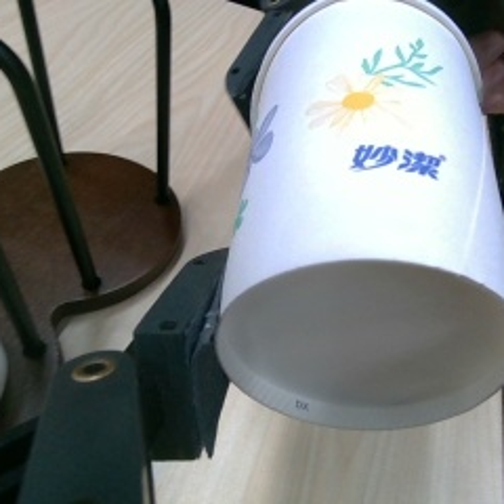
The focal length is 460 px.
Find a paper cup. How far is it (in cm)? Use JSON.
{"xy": [370, 330], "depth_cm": 6.9}
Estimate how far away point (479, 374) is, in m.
0.075
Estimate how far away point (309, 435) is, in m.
0.195
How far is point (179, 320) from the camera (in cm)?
6.9
